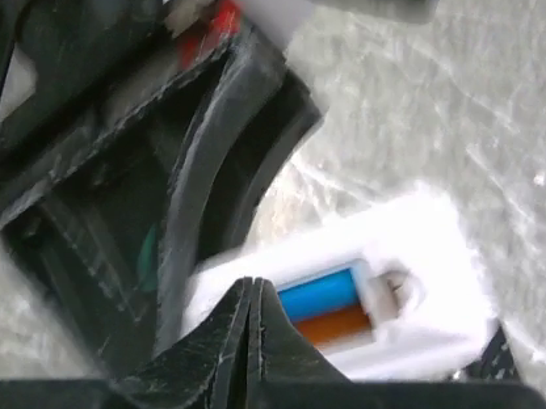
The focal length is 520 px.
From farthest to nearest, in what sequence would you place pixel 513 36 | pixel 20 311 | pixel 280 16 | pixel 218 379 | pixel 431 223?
pixel 513 36 > pixel 20 311 > pixel 280 16 > pixel 431 223 > pixel 218 379

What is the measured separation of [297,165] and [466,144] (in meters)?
0.146

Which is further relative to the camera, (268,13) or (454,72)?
(454,72)

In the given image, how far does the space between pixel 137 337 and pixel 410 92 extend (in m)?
0.345

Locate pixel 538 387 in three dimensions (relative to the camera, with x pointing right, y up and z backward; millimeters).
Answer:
(209, -144, -398)

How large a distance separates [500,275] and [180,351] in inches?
14.91

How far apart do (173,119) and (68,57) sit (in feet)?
0.139

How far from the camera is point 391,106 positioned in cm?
42.7

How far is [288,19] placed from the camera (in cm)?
16.8

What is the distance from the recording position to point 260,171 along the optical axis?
0.179 meters

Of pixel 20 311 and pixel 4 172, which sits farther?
pixel 20 311

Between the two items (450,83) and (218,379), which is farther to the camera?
(450,83)

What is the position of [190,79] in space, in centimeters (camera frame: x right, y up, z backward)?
(-2.1, 3.3, -13.6)

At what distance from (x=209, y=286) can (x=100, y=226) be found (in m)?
0.039

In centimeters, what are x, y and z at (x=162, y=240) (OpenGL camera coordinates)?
(-3.1, -1.0, -14.5)

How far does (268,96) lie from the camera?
0.490 ft

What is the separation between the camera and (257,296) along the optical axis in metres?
0.127

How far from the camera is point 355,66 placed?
430 mm

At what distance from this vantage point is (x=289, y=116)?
0.579 feet

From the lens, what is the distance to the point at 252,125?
0.179 m

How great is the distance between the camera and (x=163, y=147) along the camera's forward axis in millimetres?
146

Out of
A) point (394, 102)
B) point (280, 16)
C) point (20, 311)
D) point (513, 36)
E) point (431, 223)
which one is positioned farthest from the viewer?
point (513, 36)

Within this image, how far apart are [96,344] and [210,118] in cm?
8.0
